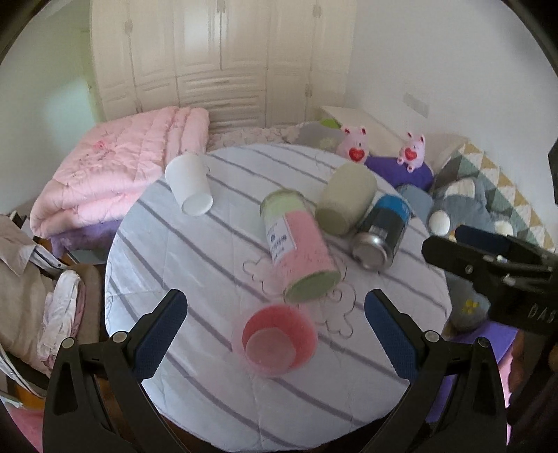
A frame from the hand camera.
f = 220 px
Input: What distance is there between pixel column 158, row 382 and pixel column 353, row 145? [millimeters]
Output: As the crow flies, pixel column 158, row 382 to pixel column 353, row 145 is 767 mm.
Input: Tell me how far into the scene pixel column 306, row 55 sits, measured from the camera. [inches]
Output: From where the picture was taken, pixel column 306, row 55 is about 56.4 in away.
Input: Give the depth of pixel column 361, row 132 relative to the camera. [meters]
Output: The range from the camera to pixel column 361, row 132 is 0.628 m.
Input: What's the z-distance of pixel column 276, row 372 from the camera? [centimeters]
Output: Pixel column 276, row 372 lies at roughly 15.1 cm from the camera.
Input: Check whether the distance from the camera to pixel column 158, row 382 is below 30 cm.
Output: yes
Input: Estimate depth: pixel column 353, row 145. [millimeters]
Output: Pixel column 353, row 145 lies at roughly 649 mm from the camera.
